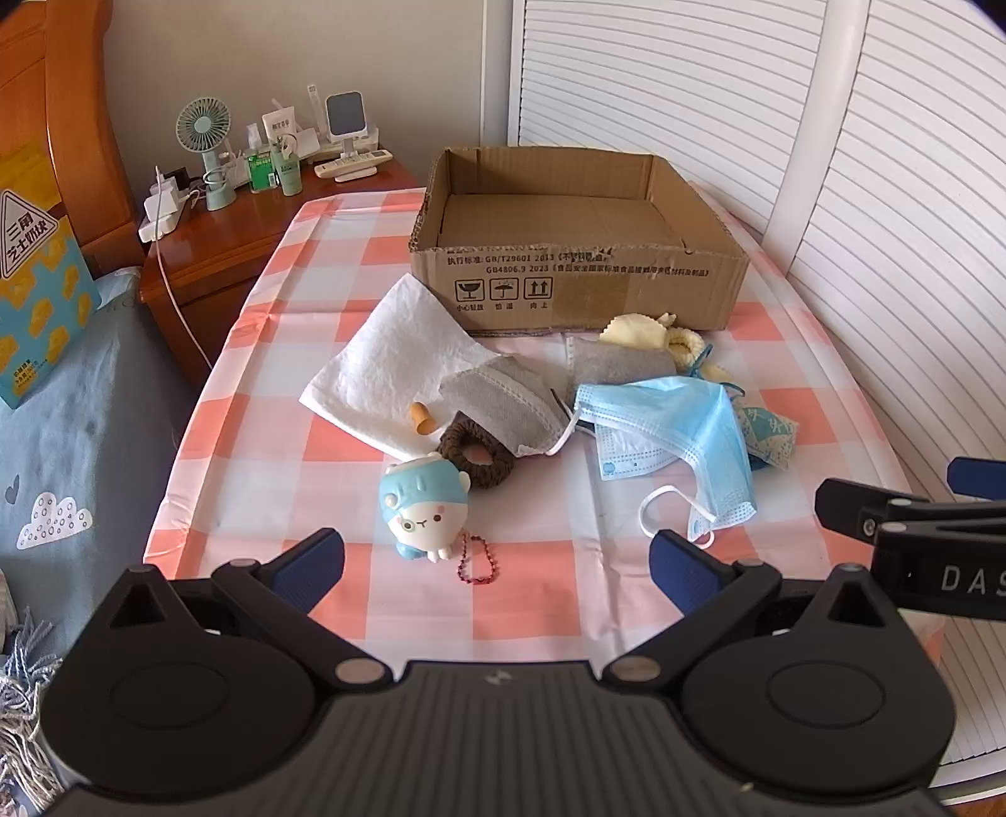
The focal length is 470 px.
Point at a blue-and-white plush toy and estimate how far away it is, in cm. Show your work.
Pixel: (424, 494)
Endpoints: (379, 503), (467, 510)
Size in the image = √((467 − 379)² + (510 − 503)²) = 88 px
Physical size ≈ 4.4 cm
Distance = focal length × physical size / size in the image = 470 × 4.4 / 88 = 23.5 cm
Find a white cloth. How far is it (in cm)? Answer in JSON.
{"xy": [410, 341], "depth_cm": 31.3}
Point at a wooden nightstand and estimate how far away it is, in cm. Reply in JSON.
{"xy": [214, 256], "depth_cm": 55.1}
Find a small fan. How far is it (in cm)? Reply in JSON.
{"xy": [200, 129], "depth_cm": 55.3}
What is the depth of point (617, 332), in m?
0.327
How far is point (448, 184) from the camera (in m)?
0.480
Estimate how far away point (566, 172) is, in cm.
47.6
